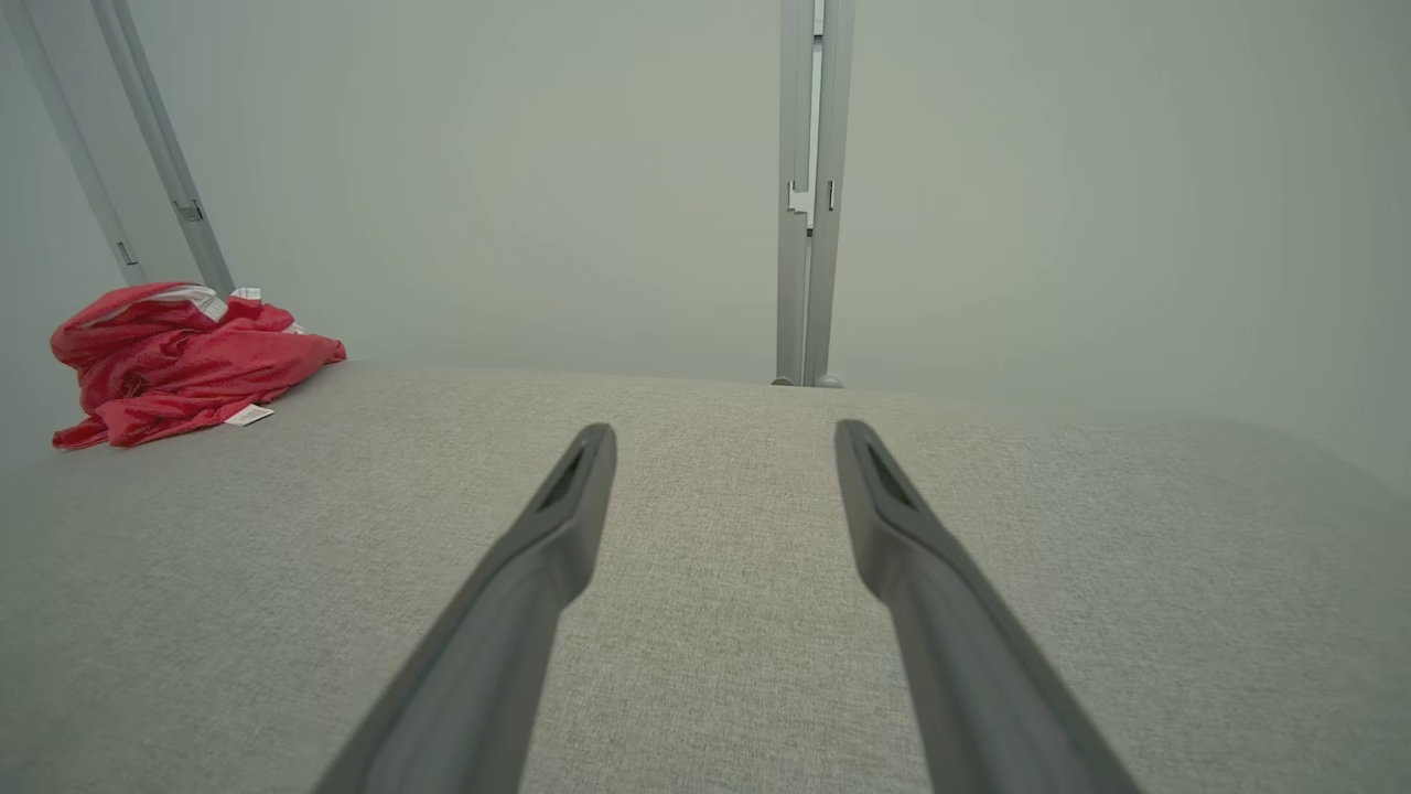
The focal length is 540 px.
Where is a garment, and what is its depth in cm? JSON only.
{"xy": [179, 354], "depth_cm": 44.3}
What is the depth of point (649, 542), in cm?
29.4
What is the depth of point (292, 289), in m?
0.925
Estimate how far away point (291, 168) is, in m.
0.820
